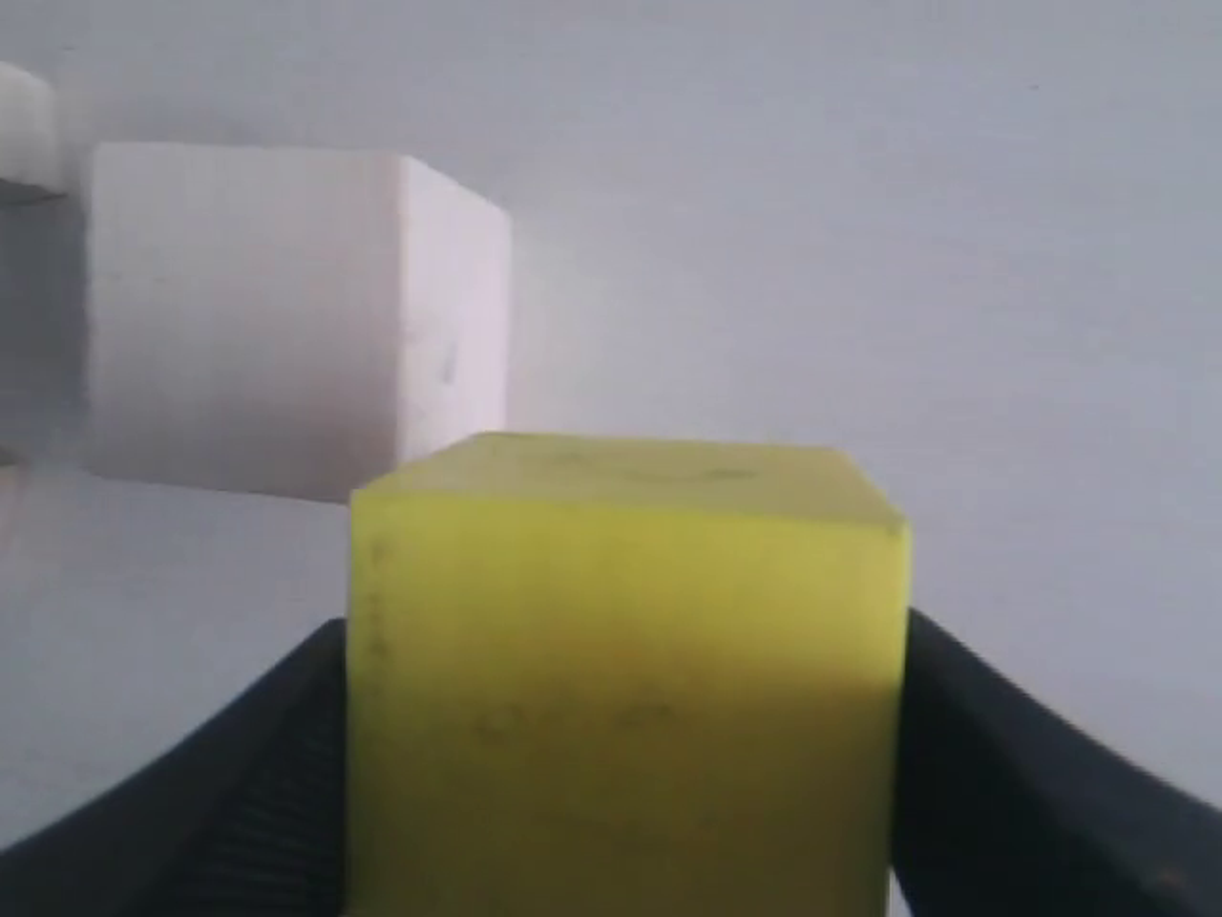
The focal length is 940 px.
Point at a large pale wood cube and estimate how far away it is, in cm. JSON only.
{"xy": [298, 306], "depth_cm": 21.2}
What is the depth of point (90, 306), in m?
0.222
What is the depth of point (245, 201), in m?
0.213
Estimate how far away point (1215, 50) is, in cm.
24.3
